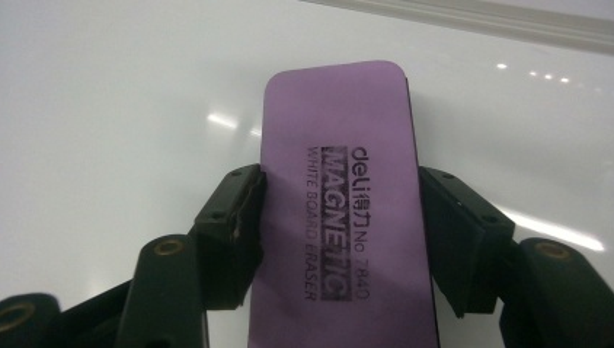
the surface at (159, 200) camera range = 14 centimetres
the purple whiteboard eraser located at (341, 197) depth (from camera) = 9 centimetres
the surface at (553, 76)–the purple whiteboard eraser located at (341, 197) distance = 11 centimetres
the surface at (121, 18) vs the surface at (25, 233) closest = the surface at (25, 233)
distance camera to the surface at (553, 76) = 13 centimetres
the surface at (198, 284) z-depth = 6 centimetres
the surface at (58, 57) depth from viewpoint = 18 centimetres
